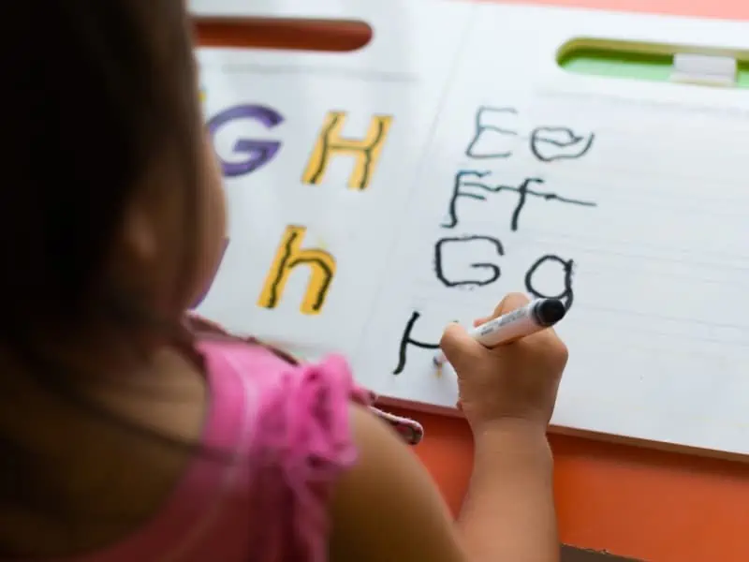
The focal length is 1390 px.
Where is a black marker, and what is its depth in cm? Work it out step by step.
Location: (516, 324)
Endpoints: (434, 357), (564, 304)
Apparent size = sqrt((564 - 434)^2 + (357 - 304)^2) = 140 px
Actual size ≈ 8.5 cm
Distance from the camera = focal length * actual size / apparent size = 1390 * 8.5 / 140 = 84.4 cm
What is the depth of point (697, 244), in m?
0.946
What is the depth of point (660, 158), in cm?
100.7
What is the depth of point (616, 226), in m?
0.966
